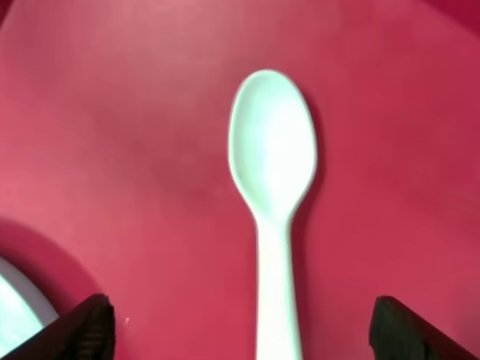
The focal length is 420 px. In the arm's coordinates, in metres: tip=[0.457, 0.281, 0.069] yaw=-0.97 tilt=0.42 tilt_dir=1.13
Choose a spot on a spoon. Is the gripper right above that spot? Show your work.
Spoon: pixel (273, 177)
Spot straight below the gripper: (281, 241)
Gap right in the picture ≈ -0.004 m
Gap up in the picture ≈ 0.024 m
Picture right, in the arm's axes = (cos(yaw), sin(yaw)) = (cos(-0.97), sin(-0.97)) = (0.565, -0.825)
Picture up, in the arm's axes = (-sin(yaw), cos(yaw)) = (0.825, 0.565)
Move = gap right · picture right + gap up · picture up = -0.004 · (0.565, -0.825) + 0.024 · (0.825, 0.565) = (0.018, 0.017) m
Goal = tip + move = (0.457, 0.281) + (0.018, 0.017) = (0.475, 0.298) m
Length of the move = √(0.018² + 0.017²) = 0.025 m
Lined up (within 0.02 m)? 0.025 ≥ 0.02, so no
